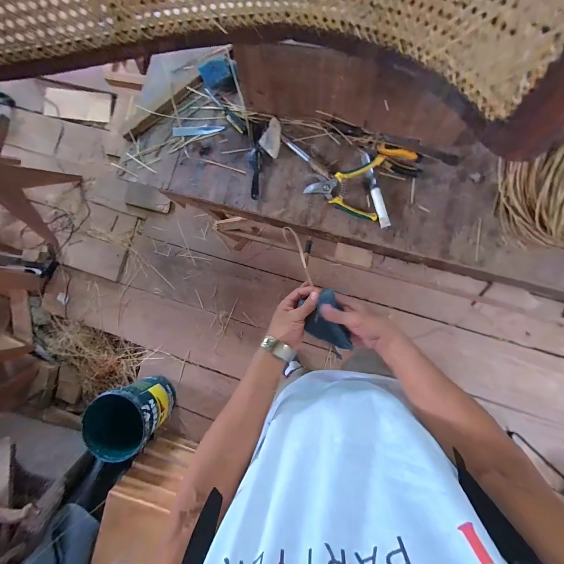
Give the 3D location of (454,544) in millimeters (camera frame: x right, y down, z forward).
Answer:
(122, 185, 176)

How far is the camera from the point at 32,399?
54.78 inches

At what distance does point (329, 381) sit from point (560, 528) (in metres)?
0.321

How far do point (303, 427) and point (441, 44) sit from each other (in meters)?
0.610

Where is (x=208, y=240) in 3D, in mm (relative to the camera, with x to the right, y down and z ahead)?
(-402, -224, 1360)

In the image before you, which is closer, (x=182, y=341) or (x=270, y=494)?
(x=270, y=494)

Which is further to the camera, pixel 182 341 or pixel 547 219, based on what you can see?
pixel 182 341

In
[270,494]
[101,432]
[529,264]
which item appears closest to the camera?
[270,494]

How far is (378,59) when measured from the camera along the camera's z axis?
0.474 m

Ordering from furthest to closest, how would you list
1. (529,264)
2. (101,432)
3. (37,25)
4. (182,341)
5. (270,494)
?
(182,341) → (101,432) → (529,264) → (37,25) → (270,494)

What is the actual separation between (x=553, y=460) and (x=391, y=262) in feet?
3.781

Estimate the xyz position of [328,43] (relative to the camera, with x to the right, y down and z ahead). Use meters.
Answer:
(0.090, -0.468, 0.490)

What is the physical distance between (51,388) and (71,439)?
34.2 centimetres

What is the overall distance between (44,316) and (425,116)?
7.108 feet

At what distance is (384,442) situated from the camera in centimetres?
29.3

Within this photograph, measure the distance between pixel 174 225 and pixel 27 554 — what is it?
4.746 feet

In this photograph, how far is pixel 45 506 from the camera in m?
1.004

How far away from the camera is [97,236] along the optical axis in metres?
1.436

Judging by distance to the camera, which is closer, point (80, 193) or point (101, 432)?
point (101, 432)

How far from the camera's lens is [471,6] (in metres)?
0.330

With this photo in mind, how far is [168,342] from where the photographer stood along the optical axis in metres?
1.405

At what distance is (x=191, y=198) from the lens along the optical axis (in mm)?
692

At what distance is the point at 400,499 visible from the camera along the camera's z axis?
222mm
